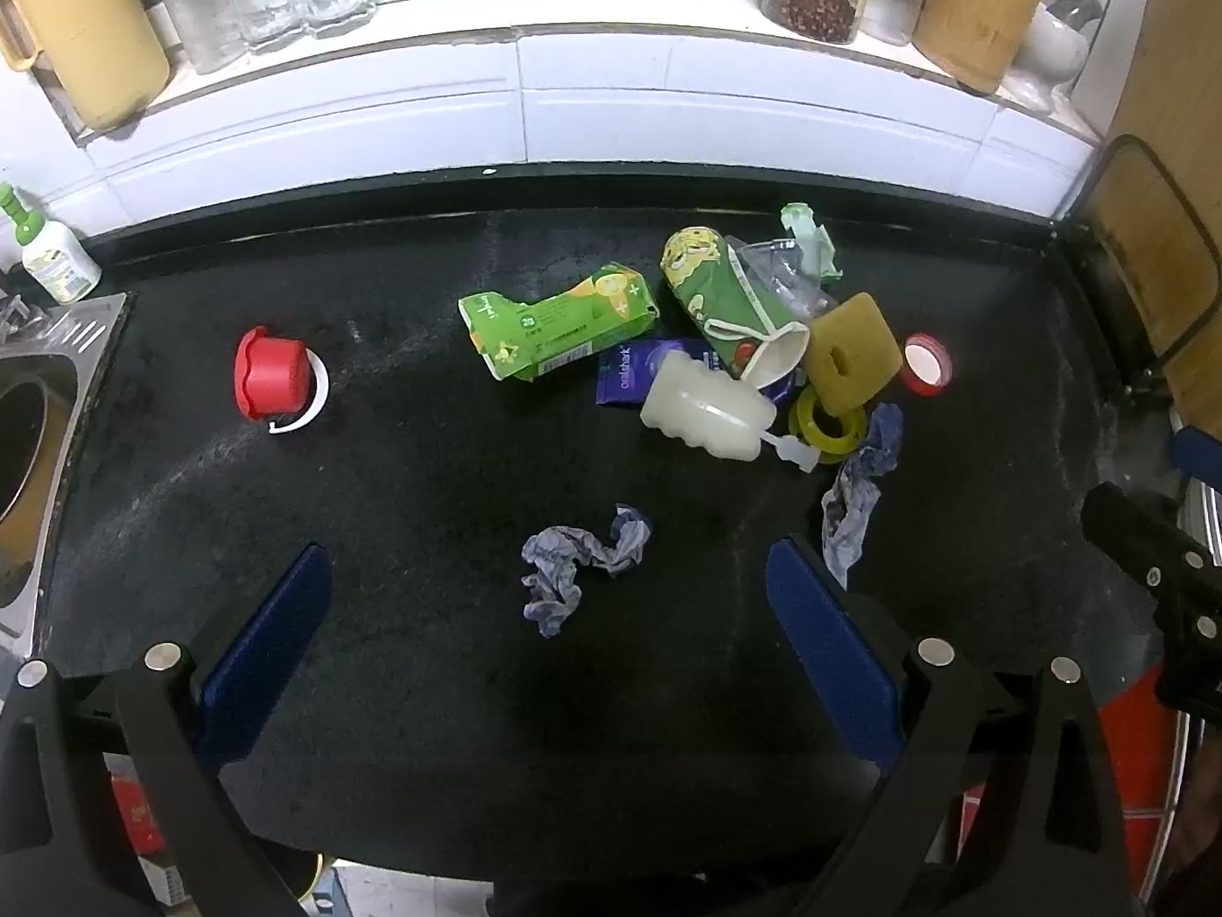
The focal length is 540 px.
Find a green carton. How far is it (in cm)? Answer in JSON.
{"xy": [524, 342], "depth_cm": 34.4}
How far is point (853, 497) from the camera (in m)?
0.297
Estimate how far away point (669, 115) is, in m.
0.387
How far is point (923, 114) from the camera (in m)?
0.343
